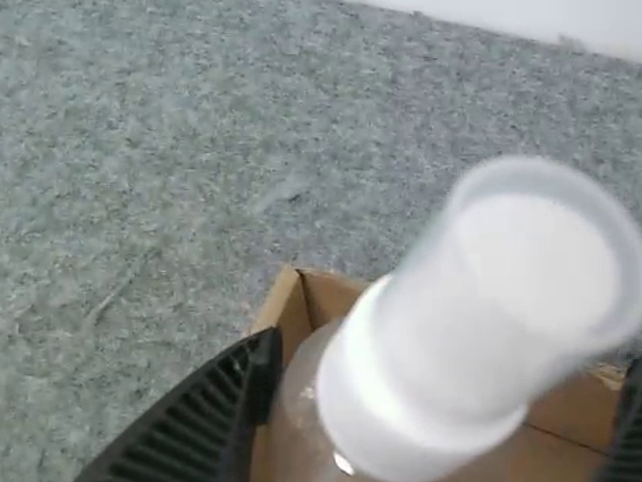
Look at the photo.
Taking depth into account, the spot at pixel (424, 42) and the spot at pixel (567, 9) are 64 millimetres apart.
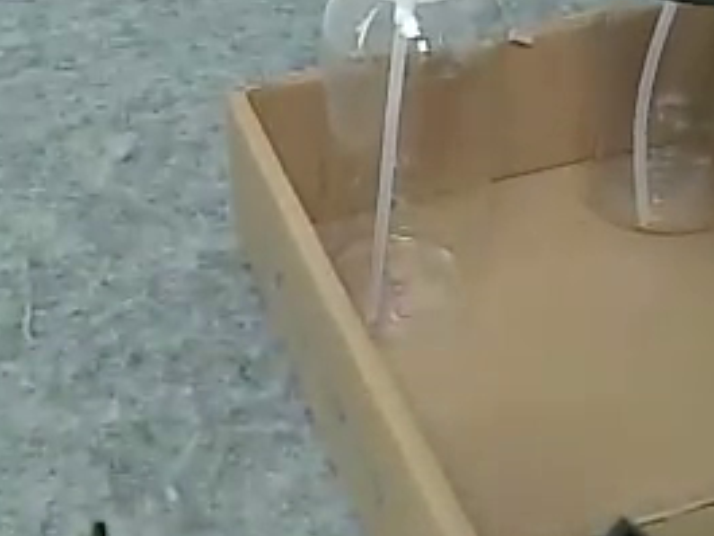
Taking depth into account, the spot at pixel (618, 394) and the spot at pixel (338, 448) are 71 millimetres apart.
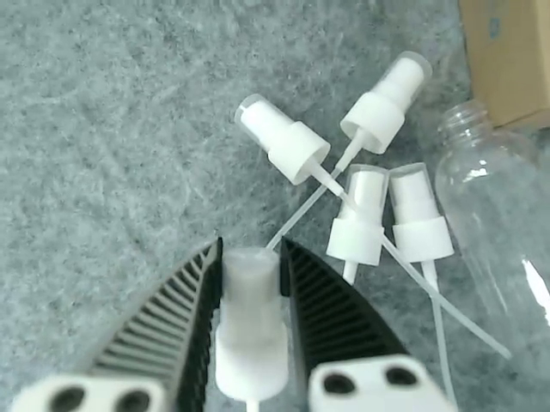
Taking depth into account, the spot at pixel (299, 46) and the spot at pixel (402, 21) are 47 millimetres apart.
